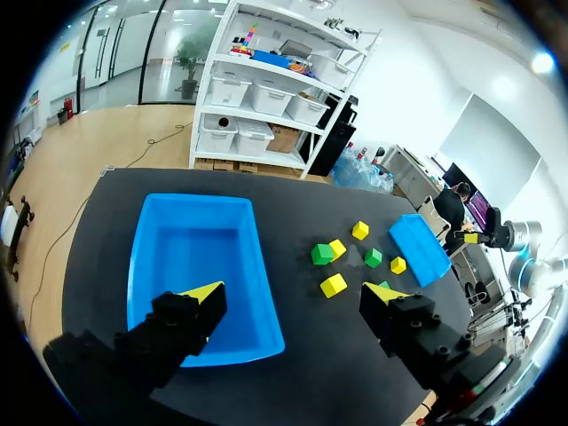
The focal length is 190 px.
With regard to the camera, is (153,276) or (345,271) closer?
(153,276)

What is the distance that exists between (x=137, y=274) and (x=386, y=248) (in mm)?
557

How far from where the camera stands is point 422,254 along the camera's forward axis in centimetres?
42.9

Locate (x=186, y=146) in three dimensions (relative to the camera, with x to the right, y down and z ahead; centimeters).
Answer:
(-100.5, -66.6, 148.0)

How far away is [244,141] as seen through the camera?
139.1 cm

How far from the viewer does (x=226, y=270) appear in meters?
0.271

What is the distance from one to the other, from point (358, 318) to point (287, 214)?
264mm

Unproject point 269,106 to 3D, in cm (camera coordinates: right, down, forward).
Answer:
(-18.1, -85.2, 126.1)

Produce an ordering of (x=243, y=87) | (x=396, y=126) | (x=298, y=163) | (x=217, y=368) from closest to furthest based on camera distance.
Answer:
(x=217, y=368)
(x=243, y=87)
(x=298, y=163)
(x=396, y=126)

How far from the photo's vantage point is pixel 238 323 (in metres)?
0.225

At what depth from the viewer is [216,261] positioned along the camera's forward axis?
10.77 inches

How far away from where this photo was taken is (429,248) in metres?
0.535

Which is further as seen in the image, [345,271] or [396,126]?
[396,126]

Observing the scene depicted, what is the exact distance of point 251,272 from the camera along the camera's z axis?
252mm

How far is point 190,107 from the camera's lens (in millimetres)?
2004

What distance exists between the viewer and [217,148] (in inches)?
53.82

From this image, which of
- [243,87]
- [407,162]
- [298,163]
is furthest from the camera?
[407,162]

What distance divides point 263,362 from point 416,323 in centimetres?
23.0

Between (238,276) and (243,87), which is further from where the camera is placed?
(243,87)

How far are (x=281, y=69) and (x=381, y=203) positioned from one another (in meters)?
1.148

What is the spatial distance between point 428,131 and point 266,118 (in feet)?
8.945

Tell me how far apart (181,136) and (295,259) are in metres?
1.904

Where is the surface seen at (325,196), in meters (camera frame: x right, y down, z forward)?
(0.092, -0.058, 0.524)
